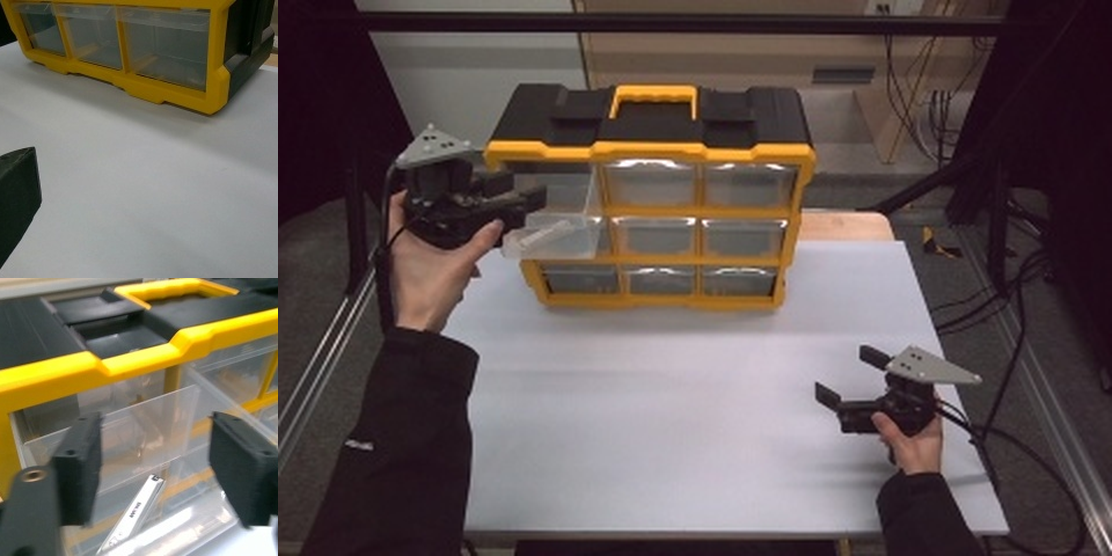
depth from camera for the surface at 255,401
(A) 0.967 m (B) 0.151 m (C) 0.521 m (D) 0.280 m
D
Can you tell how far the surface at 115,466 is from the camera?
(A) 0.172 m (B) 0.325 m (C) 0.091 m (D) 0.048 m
A
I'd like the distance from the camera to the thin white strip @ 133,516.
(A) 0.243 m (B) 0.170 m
B
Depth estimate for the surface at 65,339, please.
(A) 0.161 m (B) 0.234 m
A
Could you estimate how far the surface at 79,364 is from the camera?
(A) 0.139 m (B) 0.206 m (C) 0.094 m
A
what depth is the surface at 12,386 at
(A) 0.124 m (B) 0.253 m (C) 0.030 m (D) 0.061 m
A
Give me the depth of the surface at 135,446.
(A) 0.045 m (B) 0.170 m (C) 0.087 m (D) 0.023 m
B
